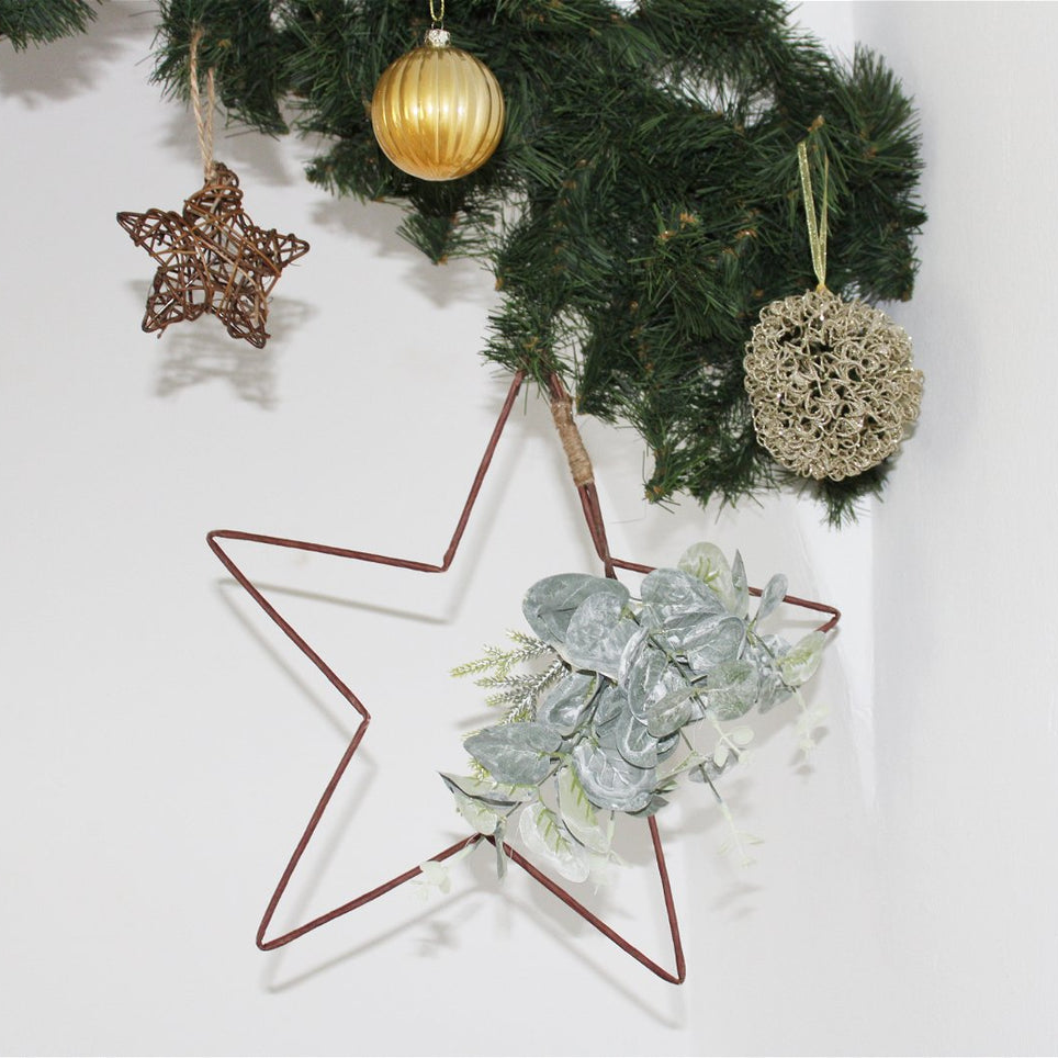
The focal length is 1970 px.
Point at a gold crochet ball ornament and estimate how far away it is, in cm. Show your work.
Location: (830, 370)
Edges: (801, 145), (843, 477)
Apparent span = √((843 - 801)² + (477 - 145)²) = 335 px
Actual span ≈ 15.3 cm
Distance = focal length × actual span / apparent span = 1970 × 15.3 / 335 = 90.0 cm
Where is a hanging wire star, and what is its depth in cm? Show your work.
Location: (364, 715)
Edges: (450, 857), (521, 371)
Apparent span = √((521 - 450)² + (857 - 371)²) = 491 px
Actual span ≈ 23.2 cm
Distance = focal length × actual span / apparent span = 1970 × 23.2 / 491 = 93.1 cm
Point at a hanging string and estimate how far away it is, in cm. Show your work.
Location: (811, 216)
Edges: (803, 139), (824, 289)
Apparent span = √((824 - 803)² + (289 - 139)²) = 151 px
Actual span ≈ 7.0 cm
Distance = focal length × actual span / apparent span = 1970 × 7.0 / 151 = 91.3 cm
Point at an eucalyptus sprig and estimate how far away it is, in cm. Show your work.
Location: (625, 702)
Edges: (465, 818), (786, 583)
Apparent span = √((786 - 465)² + (818 - 583)²) = 398 px
Actual span ≈ 17.2 cm
Distance = focal length × actual span / apparent span = 1970 × 17.2 / 398 = 85.1 cm
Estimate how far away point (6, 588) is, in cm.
124.2
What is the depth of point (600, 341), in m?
0.951
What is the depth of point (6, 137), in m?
1.232
